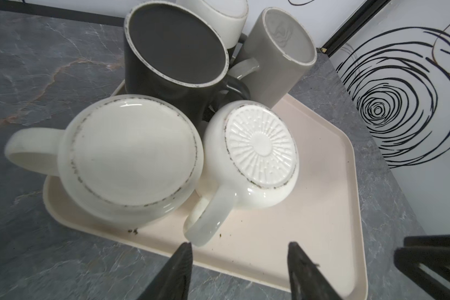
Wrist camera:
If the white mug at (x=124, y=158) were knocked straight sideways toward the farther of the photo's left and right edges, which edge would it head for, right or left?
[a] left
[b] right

b

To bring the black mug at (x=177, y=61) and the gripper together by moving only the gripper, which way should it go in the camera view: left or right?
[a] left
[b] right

a

